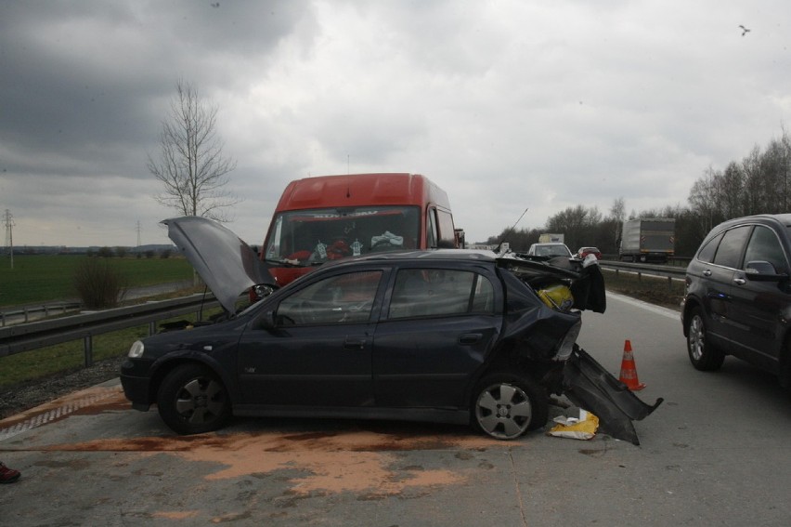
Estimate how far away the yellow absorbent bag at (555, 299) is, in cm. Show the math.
Edge pixels: (538, 297), (573, 297)
Actual size ≈ 30.6 cm
Size in pixels = 573 − 538 = 35 px
Focal length ≈ 650 px
Depth = focal length × actual size ÷ size in pixels = 650 × 30.6 ÷ 35 = 568.3 cm
